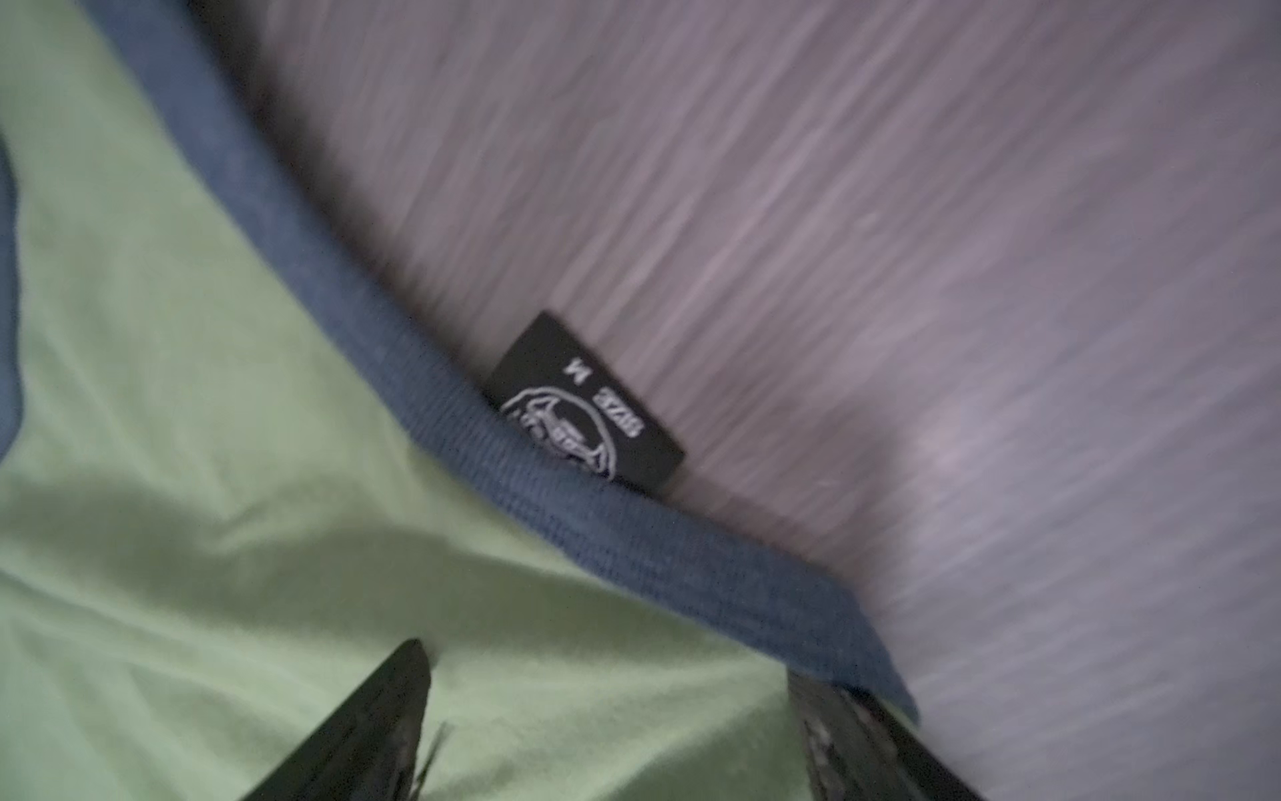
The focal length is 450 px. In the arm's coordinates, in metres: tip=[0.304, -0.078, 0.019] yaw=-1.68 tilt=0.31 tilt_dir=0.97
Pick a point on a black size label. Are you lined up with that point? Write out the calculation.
Black size label: pixel (589, 409)
Going straight down, the gripper lands at: (628, 658)
Offset right in the image ≈ -0.010 m
Offset up in the image ≈ 0.048 m
Image right, in the arm's axes = (cos(yaw), sin(yaw)) = (cos(-1.68), sin(-1.68)) = (-0.109, -0.994)
Image up, in the arm's axes = (-sin(yaw), cos(yaw)) = (0.994, -0.109)
Move = offset right × image right + offset up × image up = -0.010 × (-0.109, -0.994) + 0.048 × (0.994, -0.109) = (0.049, 0.005) m
New position = tip + move = (0.304, -0.078) + (0.049, 0.005) = (0.353, -0.073) m
Distance to move = √(0.049² + 0.005²) = 0.049 m
Lined up (within 0.02 m)? 0.049 ≥ 0.02, so no
